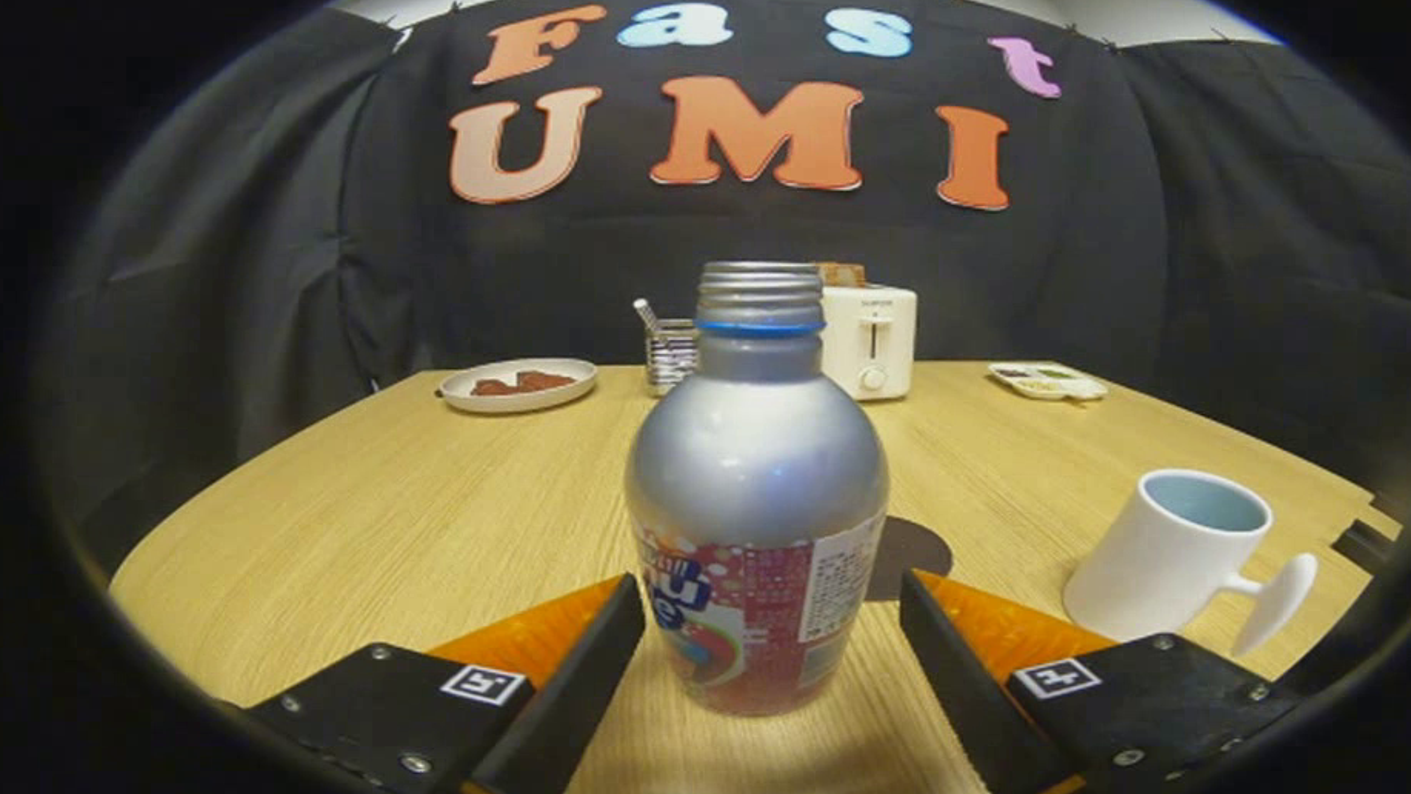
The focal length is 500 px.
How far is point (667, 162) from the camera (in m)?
0.678
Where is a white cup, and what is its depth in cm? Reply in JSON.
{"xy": [1171, 554], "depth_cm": 12.9}
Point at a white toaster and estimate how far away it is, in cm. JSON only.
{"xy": [871, 339], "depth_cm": 54.3}
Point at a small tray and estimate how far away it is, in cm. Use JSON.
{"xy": [1047, 382], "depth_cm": 58.8}
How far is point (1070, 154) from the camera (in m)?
0.663
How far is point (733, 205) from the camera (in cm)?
71.0
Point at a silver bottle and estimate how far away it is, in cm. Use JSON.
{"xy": [757, 499], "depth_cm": 10.2}
